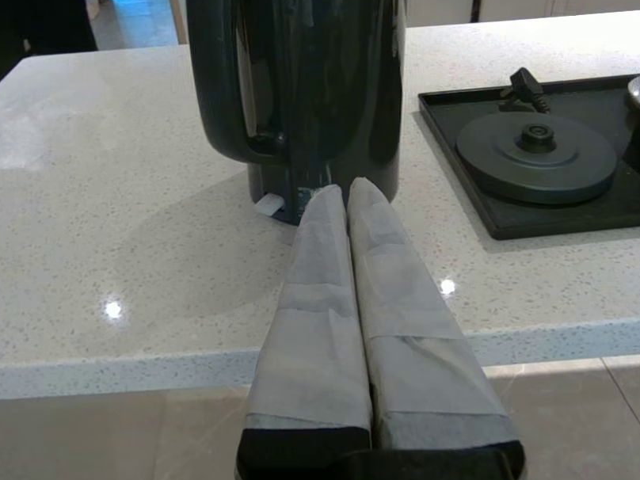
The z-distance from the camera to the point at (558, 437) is 1192 millimetres.
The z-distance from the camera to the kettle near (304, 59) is 342 millimetres.
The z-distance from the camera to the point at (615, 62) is 669 millimetres.
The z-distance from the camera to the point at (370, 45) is 347 millimetres.
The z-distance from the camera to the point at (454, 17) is 1889 millimetres.
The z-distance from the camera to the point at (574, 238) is 417 millimetres.
